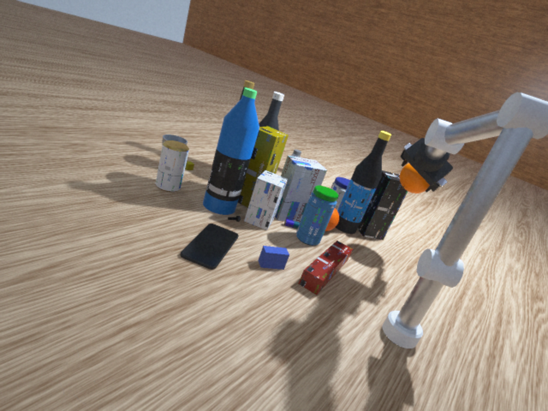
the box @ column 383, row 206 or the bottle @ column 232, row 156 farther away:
the box
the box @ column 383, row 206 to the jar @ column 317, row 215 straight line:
26.0 centimetres
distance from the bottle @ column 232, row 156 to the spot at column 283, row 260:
27.6 centimetres
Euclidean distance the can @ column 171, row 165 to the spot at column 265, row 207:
25.9 centimetres
